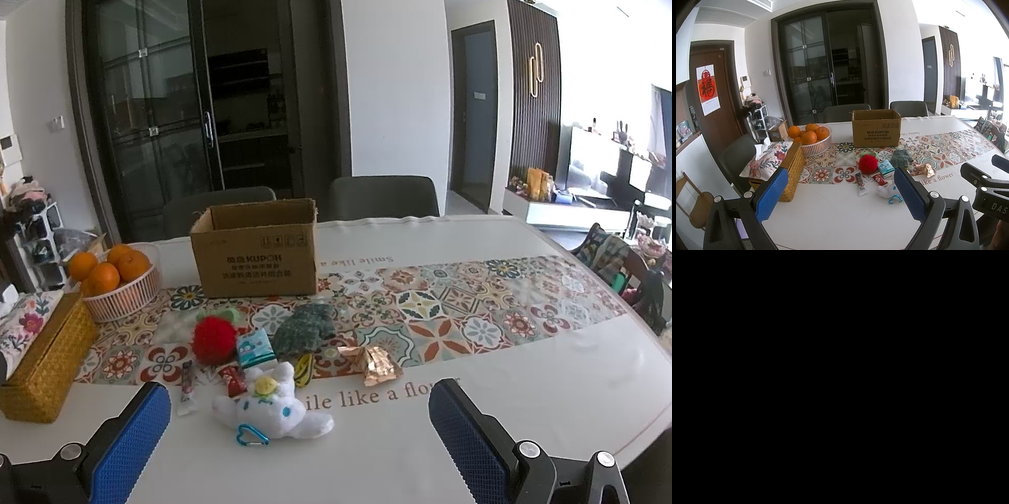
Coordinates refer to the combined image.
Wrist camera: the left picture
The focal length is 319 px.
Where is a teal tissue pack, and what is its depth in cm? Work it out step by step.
Pixel: (256, 347)
Endpoints: (236, 355), (270, 343)
Size in the image = √((270 - 236)² + (355 - 343)²) = 36 px
True size ≈ 5.4 cm
Distance = focal length × true size / size in the image = 319 × 5.4 / 36 = 47.9 cm
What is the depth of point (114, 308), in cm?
57.8
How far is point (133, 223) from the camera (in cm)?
183.7
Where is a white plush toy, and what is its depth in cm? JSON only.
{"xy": [275, 403], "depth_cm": 35.4}
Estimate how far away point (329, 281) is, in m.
0.660
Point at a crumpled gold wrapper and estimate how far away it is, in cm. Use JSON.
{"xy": [372, 360], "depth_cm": 42.8}
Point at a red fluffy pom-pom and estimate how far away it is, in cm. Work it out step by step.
Pixel: (214, 341)
Endpoints: (211, 365), (218, 316)
Size in the image = √((218 - 211)² + (365 - 316)²) = 49 px
True size ≈ 7.7 cm
Distance = focal length × true size / size in the image = 319 × 7.7 / 49 = 50.1 cm
